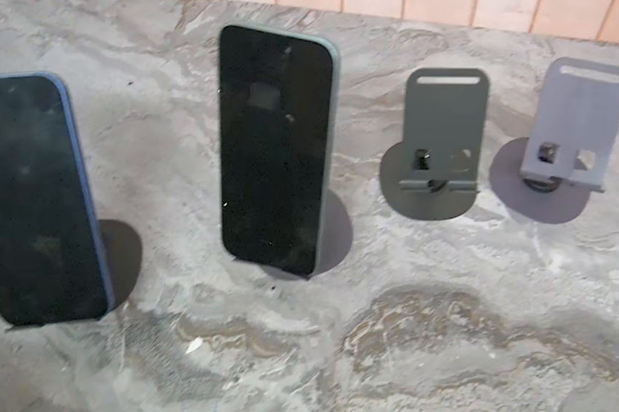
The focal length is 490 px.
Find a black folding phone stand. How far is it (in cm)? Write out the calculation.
Location: (430, 165)
Endpoints: (424, 219), (440, 68)
Size in the image = √((440 − 424)² + (219 − 68)²) = 152 px
Physical size ≈ 11.7 cm
Distance from the camera = focal length × physical size ÷ size in the image = 490 × 11.7 ÷ 152 = 37.7 cm
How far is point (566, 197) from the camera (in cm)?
40.6
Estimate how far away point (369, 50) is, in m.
0.50
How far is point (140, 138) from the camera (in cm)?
44.2
